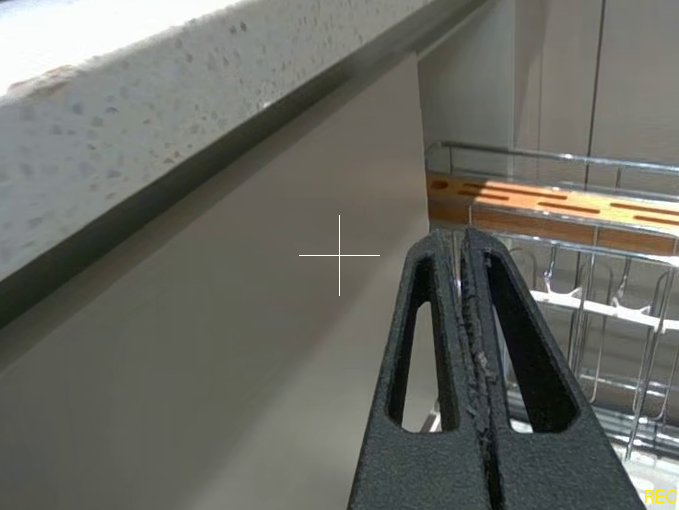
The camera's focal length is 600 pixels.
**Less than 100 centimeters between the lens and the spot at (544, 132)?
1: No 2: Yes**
2

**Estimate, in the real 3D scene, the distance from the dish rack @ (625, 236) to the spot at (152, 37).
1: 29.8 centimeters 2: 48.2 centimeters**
2

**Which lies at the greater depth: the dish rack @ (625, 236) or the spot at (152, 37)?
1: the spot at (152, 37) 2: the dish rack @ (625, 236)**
2

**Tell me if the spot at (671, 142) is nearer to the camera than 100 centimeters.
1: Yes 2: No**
1

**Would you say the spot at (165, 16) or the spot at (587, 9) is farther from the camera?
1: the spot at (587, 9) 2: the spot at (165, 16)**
1

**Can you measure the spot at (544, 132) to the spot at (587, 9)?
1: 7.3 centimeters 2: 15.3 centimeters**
2

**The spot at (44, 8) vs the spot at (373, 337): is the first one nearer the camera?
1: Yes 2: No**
1

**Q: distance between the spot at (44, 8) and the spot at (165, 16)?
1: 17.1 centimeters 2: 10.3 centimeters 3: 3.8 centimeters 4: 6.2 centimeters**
4

